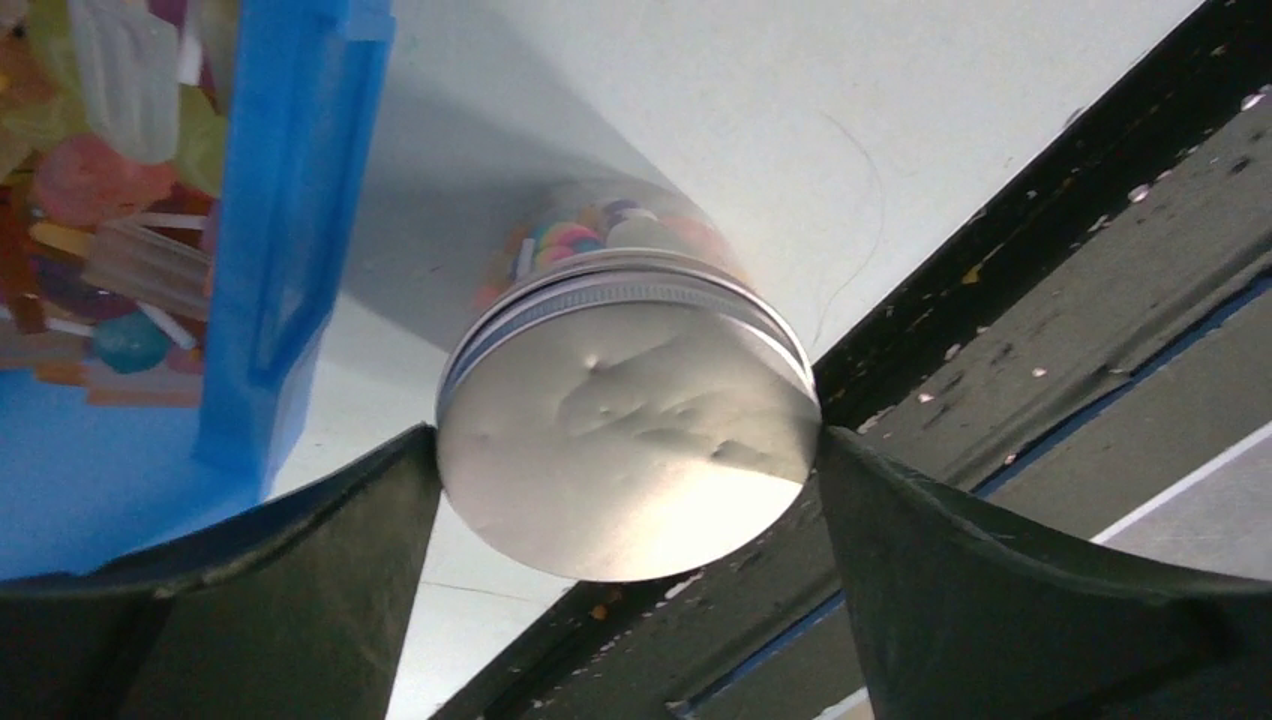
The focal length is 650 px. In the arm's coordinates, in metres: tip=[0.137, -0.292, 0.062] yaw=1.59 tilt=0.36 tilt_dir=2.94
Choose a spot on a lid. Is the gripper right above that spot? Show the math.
Lid: at (629, 416)
Where the gripper would land: (630, 438)
Gap right in the image ~ -0.001 m
Gap up in the image ~ 0.016 m
Image right, in the arm's axes = (cos(yaw), sin(yaw)) = (cos(1.59), sin(1.59)) = (-0.019, 1.000)
Image up, in the arm's axes = (-sin(yaw), cos(yaw)) = (-1.000, -0.019)
Move = gap right * image right + gap up * image up = -0.001 * (-0.019, 1.000) + 0.016 * (-1.000, -0.019) = (-0.016, -0.001) m
New position = tip + move = (0.137, -0.292) + (-0.016, -0.001) = (0.121, -0.293) m
Length of the move = sqrt((-0.016)**2 + (-0.001)**2) = 0.016 m
Lined up (within 0.02 m)? 0.016 < 0.02, so yes
